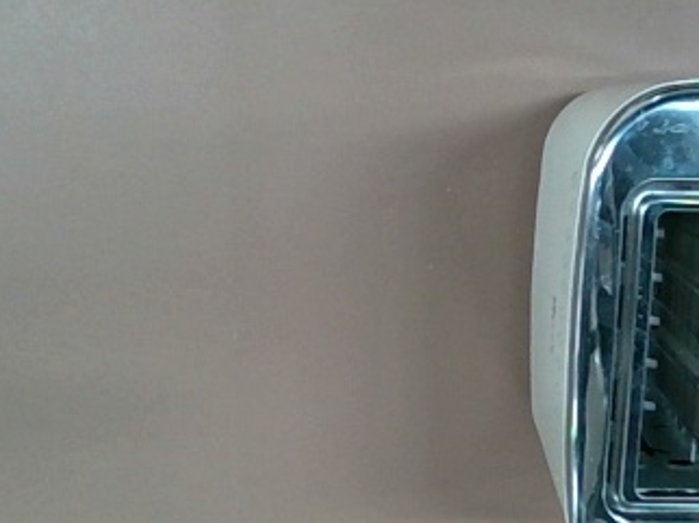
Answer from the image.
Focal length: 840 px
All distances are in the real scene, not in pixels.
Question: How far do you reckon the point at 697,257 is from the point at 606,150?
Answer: About 0.074 m.

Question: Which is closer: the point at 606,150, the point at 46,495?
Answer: The point at 606,150.

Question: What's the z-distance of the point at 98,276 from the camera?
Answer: About 0.583 m.

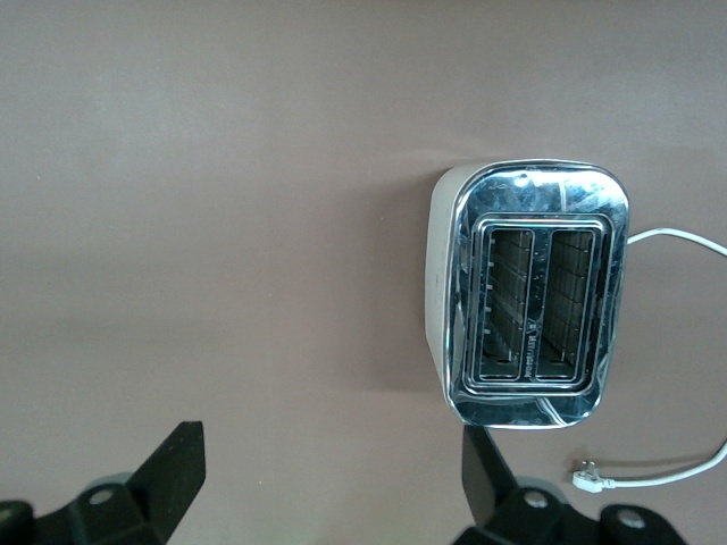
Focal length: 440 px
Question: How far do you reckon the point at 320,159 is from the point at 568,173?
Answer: About 0.288 m.

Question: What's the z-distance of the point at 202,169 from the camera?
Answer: About 0.540 m.

